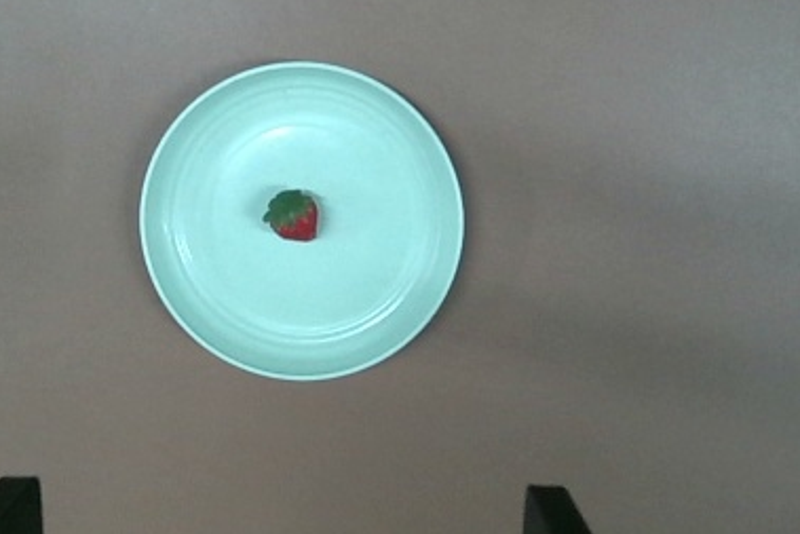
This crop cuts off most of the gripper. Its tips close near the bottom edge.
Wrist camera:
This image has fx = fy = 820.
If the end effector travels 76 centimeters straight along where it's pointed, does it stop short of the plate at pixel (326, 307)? No
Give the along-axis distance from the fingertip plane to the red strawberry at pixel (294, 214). The approach depth from the fingertips to the red strawberry at pixel (294, 214) is about 33.4 centimeters.
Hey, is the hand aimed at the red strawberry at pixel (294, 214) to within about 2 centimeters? No
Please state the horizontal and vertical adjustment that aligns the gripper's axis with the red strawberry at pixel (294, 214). In the gripper frame, pointing the fingers straight at the red strawberry at pixel (294, 214) calls for a shift of 1.5 centimeters to the left and 3.8 centimeters up.
